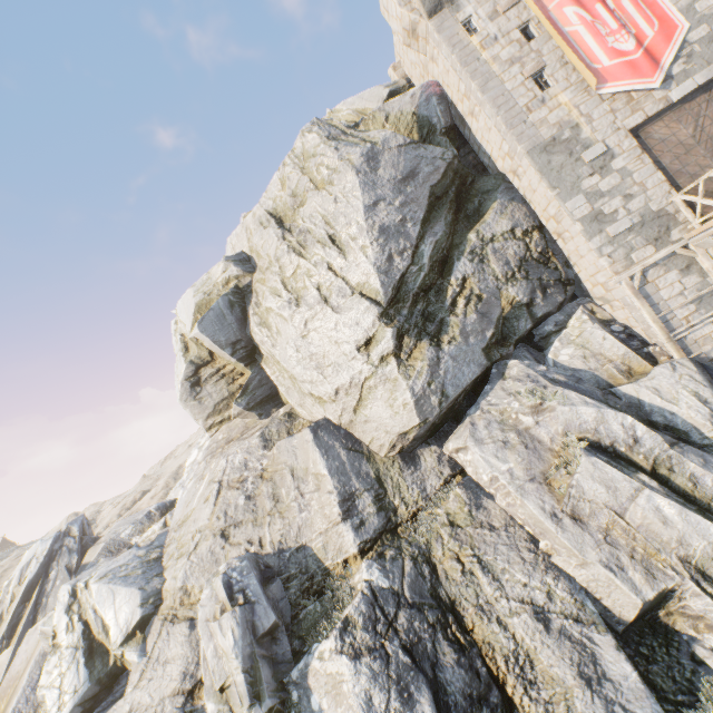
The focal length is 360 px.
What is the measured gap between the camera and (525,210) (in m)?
14.1

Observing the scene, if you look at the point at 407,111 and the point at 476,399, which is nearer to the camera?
the point at 476,399

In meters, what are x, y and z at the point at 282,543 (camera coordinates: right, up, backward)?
(-2.56, -6.44, -12.30)

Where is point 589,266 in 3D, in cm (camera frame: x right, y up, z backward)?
(837, 322, -1278)

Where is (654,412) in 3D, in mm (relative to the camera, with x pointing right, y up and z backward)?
(8771, -1656, -10492)

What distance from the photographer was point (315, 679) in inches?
355

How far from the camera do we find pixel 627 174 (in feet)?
39.1

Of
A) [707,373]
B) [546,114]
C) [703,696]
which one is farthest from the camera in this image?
[546,114]

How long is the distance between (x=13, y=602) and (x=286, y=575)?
53.2 feet

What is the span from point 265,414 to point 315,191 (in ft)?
34.7

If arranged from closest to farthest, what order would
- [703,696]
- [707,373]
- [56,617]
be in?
[703,696] → [707,373] → [56,617]

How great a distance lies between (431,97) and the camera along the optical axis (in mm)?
15141

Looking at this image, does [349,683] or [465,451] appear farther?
[465,451]

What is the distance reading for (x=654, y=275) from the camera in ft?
38.1

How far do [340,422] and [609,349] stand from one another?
9.94 meters

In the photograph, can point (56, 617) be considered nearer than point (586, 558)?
No

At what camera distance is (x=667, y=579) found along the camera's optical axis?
838 cm

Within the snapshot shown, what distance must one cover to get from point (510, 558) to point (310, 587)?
6031 mm

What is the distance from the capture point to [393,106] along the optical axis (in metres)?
16.0

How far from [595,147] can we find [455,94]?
606 centimetres

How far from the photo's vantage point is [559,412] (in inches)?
423

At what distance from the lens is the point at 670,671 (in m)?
8.02

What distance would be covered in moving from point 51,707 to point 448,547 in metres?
13.6
